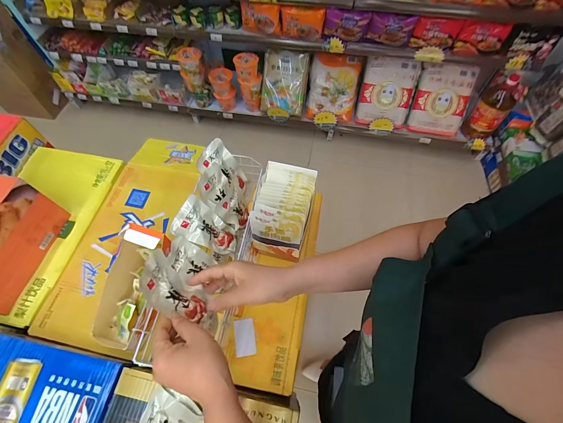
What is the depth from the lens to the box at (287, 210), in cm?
54.1
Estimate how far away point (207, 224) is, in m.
0.517
